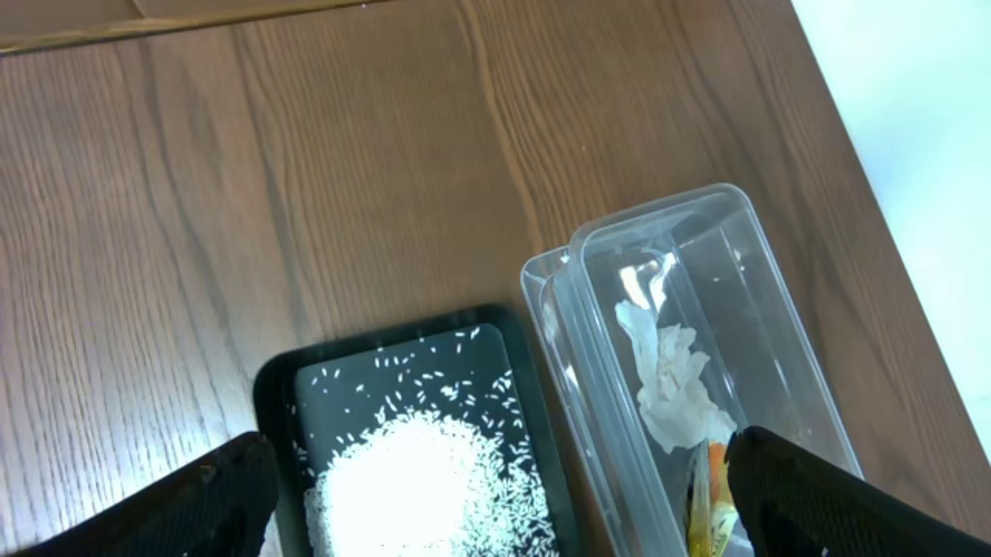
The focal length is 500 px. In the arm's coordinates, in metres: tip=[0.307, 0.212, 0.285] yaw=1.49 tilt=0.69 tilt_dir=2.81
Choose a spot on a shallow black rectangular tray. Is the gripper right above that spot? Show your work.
Shallow black rectangular tray: pixel (276, 387)
Where the gripper would land: (416, 402)
Gap right in the picture: about -0.101 m
Gap up in the picture: about 0.010 m
Picture right, in the arm's axes = (cos(yaw), sin(yaw)) = (cos(1.49), sin(1.49)) = (0.081, 0.997)
Picture up, in the arm's axes = (-sin(yaw), cos(yaw)) = (-0.997, 0.081)
Move = gap right * picture right + gap up * picture up = -0.101 * (0.081, 0.997) + 0.010 * (-0.997, 0.081) = (-0.018, -0.100) m
New position = tip + move = (0.307, 0.212) + (-0.018, -0.100) = (0.289, 0.112) m
Length of the move = sqrt((-0.018)^2 + (-0.100)^2) = 0.102 m
Lined up (within 0.02 m)? 0.102 >= 0.02, so no
